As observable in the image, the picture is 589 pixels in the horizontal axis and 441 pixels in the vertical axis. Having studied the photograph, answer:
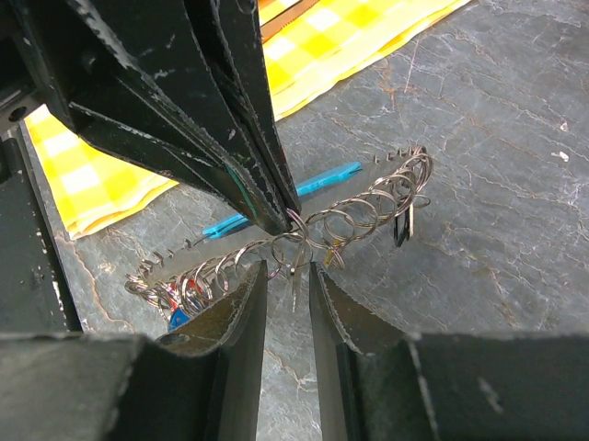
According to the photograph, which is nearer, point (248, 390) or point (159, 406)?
point (159, 406)

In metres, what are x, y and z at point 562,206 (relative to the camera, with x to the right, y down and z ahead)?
(0.177, -0.010, 0.234)

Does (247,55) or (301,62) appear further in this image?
(301,62)

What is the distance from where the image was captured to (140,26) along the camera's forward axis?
66 mm

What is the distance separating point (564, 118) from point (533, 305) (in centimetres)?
14.4

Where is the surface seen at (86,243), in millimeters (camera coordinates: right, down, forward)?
(-163, 17, 283)

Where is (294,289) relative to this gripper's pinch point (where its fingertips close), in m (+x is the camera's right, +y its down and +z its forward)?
(0.003, 0.025, 0.091)

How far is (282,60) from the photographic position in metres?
0.322

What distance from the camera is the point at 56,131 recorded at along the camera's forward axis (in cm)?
32.6

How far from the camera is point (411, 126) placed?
27.7cm

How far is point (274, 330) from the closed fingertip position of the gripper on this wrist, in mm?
97

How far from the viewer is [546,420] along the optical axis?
30 mm

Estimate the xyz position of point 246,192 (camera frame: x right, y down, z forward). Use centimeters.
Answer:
(-1.5, -0.9, 11.9)

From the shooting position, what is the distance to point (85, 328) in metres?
0.254

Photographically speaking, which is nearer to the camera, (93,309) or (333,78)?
(93,309)

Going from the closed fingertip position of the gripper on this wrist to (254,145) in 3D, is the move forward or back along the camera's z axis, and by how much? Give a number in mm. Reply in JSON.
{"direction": "back", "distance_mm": 40}

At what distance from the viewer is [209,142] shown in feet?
0.307

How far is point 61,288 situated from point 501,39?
40.6cm

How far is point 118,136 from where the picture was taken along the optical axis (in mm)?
120

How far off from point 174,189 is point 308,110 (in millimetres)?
128

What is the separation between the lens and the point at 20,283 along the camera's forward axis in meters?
0.276

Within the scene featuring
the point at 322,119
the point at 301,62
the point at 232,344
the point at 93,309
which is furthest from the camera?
the point at 301,62

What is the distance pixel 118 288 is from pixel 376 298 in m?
0.185

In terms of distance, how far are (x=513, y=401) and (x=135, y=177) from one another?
0.304m

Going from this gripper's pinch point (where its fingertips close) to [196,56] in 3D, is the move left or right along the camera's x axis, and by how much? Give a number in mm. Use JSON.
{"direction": "left", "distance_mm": 20}

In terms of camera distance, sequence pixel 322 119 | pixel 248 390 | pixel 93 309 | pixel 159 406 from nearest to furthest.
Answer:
pixel 159 406 < pixel 248 390 < pixel 93 309 < pixel 322 119

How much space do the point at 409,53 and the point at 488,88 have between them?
0.237 feet
